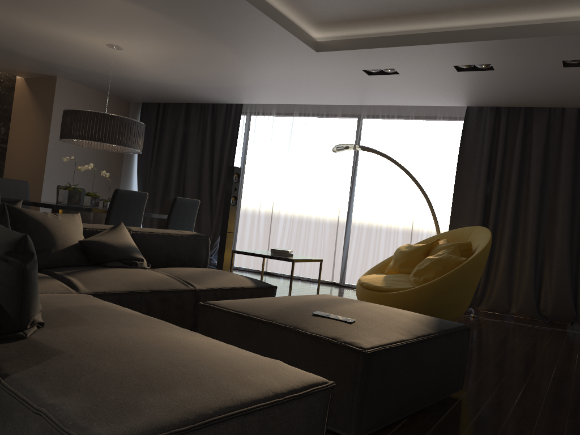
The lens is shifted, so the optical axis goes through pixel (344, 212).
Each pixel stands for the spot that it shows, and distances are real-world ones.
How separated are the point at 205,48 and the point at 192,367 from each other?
4.38m

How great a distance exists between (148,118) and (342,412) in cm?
767

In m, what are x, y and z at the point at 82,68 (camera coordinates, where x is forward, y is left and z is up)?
(6.40, 3.36, 1.85)

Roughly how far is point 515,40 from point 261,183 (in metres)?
4.67

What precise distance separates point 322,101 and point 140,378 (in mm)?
5791

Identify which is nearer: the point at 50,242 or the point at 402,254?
the point at 50,242

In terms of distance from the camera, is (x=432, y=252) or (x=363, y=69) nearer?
(x=432, y=252)

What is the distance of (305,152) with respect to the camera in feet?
24.5

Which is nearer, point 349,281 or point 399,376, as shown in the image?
point 399,376

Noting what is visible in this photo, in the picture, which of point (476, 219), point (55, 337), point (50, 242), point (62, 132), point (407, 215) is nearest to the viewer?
point (55, 337)

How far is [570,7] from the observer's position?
3.77 m

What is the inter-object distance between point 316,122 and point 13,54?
155 inches

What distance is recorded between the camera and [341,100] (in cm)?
656

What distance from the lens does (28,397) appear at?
3.71ft

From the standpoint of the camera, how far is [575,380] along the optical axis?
10.9 ft

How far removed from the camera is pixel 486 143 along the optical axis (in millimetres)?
6127

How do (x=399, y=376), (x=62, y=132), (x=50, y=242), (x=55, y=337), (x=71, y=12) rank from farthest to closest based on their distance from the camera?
(x=62, y=132) → (x=71, y=12) → (x=50, y=242) → (x=399, y=376) → (x=55, y=337)

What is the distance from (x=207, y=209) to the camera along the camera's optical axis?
25.8ft

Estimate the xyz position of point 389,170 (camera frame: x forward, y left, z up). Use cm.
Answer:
(697, -62, 58)

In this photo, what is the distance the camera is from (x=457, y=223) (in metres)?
6.25

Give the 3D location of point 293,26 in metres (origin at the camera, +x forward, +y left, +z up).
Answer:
(4.44, 0.45, 1.66)

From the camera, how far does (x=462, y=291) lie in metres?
4.07

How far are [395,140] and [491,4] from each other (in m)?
3.24
